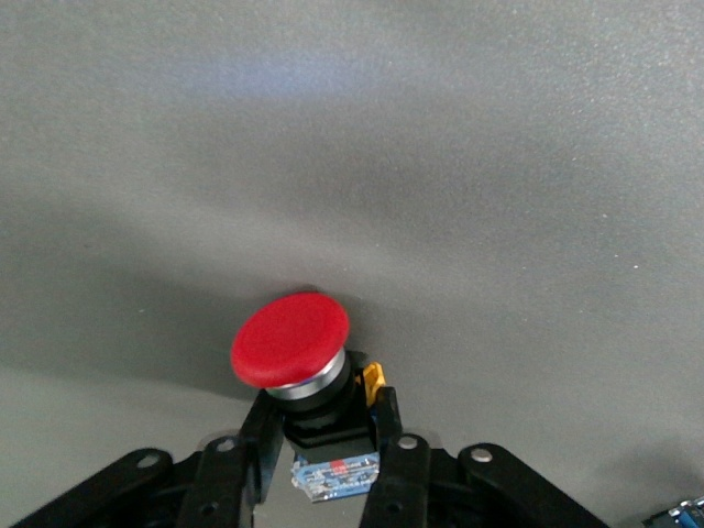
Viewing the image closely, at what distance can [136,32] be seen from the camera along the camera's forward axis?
4.30 inches

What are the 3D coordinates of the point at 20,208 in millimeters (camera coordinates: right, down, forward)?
(-105, -19, 132)

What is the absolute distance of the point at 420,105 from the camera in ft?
0.389

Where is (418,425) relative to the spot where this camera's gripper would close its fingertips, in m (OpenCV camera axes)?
(0.037, 0.004, 0.015)

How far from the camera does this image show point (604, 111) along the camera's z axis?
0.392ft

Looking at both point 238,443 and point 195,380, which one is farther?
point 195,380

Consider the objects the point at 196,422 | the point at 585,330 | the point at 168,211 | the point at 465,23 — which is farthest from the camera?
the point at 196,422

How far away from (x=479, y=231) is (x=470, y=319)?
34mm

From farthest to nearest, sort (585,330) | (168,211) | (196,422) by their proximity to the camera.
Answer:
(196,422)
(585,330)
(168,211)

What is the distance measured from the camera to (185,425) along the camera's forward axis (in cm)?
17.8

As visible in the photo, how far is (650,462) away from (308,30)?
0.226m

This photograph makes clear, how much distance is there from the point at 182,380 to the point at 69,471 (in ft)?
0.272

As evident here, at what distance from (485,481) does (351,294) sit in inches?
2.79

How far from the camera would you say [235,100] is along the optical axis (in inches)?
4.62

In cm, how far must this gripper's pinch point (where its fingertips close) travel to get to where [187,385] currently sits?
5.8

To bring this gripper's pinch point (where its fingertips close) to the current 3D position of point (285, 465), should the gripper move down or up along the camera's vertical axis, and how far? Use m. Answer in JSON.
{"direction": "down", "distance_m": 0.027}

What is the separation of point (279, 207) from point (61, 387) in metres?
0.120

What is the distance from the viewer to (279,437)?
14.8cm

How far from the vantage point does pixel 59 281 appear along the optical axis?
0.144 metres

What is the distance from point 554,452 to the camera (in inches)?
7.48

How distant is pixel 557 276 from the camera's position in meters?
0.145

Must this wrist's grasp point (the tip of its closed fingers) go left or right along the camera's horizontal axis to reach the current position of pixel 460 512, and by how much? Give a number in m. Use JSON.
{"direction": "right", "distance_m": 0.036}

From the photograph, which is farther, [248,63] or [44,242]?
[44,242]

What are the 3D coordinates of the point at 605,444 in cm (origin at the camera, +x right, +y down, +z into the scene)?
(11.1, 7.8, 18.7)

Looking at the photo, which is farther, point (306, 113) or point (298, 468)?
point (298, 468)

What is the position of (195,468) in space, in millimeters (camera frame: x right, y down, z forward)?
(-44, 55, 116)

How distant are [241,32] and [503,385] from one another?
0.151 metres
